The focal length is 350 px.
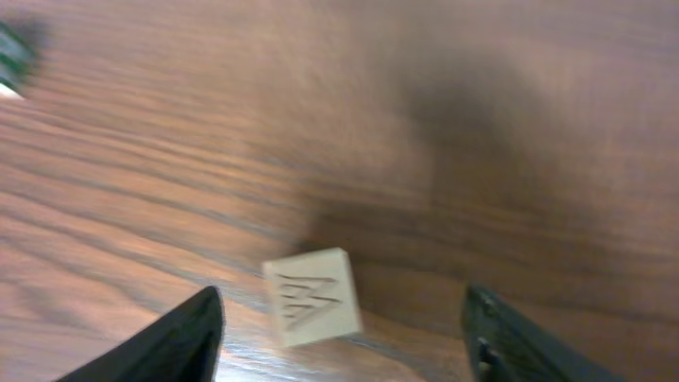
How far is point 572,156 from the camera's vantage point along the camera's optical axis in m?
0.17

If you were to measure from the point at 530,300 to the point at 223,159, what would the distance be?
15.9 centimetres

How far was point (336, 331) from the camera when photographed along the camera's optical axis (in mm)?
146

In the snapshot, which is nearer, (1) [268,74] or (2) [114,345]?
(2) [114,345]

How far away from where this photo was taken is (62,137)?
17.3 centimetres

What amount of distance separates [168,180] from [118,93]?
5.9 centimetres

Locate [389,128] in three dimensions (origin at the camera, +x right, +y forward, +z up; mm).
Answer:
(27, 177, 31)

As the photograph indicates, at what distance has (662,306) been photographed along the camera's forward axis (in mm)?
154

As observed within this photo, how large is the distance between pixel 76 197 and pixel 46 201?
1.5cm

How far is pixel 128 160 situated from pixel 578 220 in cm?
22.2

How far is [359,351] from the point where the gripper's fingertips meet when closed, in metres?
0.06

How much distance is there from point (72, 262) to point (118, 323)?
0.04m

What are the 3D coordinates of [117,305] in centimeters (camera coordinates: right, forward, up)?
(-9.7, 15.1, -5.1)

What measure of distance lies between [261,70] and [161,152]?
0.220 feet

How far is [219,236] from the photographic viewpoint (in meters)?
0.16

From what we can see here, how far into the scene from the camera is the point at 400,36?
0.19 metres

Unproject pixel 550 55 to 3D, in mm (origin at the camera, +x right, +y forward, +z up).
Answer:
(120, 191, 75)

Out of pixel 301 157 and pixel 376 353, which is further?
pixel 301 157

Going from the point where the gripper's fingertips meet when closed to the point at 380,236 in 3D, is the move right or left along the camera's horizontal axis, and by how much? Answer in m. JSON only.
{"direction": "right", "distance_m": 0.021}

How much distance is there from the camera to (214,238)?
0.16 meters

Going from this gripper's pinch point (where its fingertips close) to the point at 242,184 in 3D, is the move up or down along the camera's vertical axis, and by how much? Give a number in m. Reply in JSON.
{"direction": "up", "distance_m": 0.037}

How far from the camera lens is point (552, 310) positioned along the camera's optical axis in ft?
0.50

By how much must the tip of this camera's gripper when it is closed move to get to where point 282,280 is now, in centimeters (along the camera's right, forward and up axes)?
(-2.4, 5.8, -0.6)

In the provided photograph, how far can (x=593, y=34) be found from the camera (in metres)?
0.20
